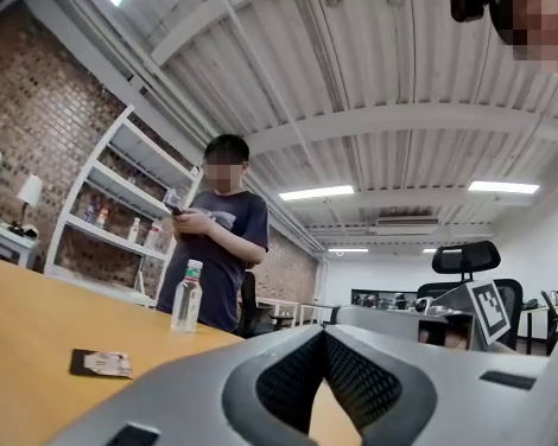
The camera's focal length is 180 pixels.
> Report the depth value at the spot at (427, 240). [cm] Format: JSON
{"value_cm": 369.8}
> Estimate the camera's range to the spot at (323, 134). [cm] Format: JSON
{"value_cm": 192.2}
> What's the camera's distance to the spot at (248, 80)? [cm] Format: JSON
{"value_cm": 176.9}
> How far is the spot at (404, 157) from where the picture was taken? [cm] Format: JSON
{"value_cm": 215.1}
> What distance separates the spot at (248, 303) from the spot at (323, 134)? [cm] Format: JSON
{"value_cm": 198.0}
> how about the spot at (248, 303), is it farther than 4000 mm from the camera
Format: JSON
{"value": false}
